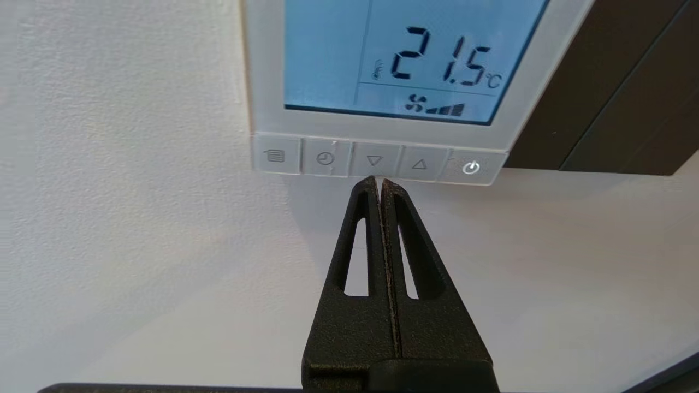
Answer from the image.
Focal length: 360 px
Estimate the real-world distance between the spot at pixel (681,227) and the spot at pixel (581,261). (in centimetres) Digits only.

5.0

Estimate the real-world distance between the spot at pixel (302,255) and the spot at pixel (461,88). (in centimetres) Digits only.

11.3

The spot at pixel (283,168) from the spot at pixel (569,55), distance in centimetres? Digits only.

9.4

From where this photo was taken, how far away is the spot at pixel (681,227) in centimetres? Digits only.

18.5

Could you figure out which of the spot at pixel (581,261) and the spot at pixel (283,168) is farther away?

spot at pixel (581,261)

